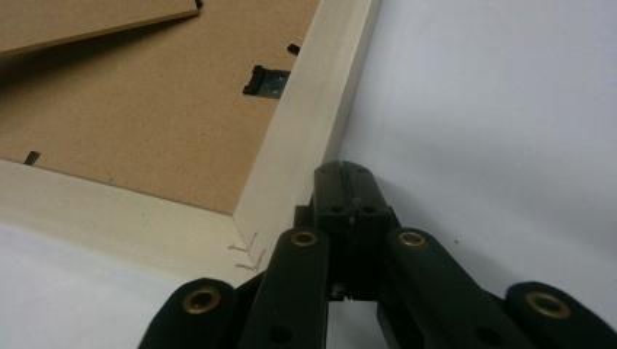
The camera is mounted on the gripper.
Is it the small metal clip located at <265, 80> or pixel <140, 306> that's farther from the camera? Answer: The small metal clip located at <265, 80>.
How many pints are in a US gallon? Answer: 8 pints
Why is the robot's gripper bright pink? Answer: The gripper isn't pink; it's black.
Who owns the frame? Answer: The photo can't show who owns the frame.
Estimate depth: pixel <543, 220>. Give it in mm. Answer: 100 mm.
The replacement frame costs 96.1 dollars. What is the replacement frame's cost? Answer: 96.1 dollars
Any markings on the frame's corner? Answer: Yes, there are a few small hand-drawn pencil-like marks near the corner joint.
